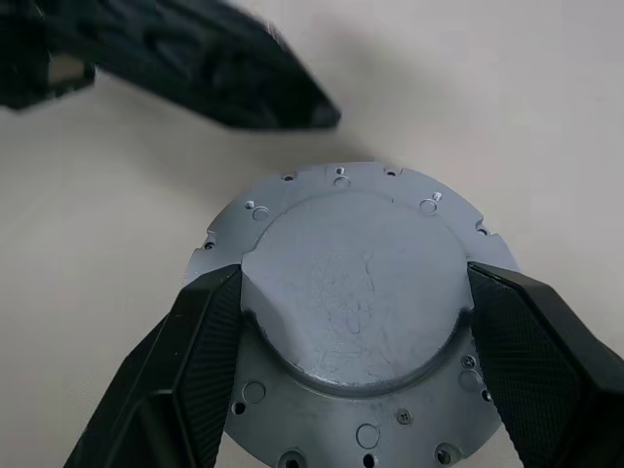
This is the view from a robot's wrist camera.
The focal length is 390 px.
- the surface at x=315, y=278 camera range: 94 millimeters
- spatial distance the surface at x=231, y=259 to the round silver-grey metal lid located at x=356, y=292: 33 millimeters
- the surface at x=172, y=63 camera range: 92 millimeters
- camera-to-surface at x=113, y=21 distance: 88 millimeters
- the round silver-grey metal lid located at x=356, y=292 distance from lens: 92 millimeters
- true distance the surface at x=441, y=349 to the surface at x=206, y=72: 86 millimeters
